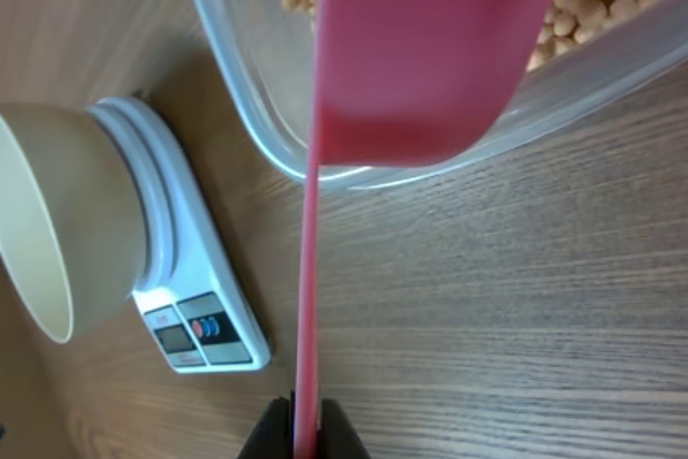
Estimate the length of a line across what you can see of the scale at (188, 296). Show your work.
Actual span ~ 20.8 cm
Opposite edges: (103, 101), (221, 370)
Span in the image = sqrt((221 - 103)**2 + (370 - 101)**2) = 294 px
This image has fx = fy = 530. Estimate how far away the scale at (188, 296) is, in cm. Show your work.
Depth = focal length * actual span / span in the image = 530 * 20.8 / 294 = 37.5 cm
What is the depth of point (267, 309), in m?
0.344
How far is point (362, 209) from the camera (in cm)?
25.4
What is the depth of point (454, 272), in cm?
22.5
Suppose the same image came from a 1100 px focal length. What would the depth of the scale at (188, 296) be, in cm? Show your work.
Depth = focal length * actual span / span in the image = 1100 * 20.8 / 294 = 77.8 cm
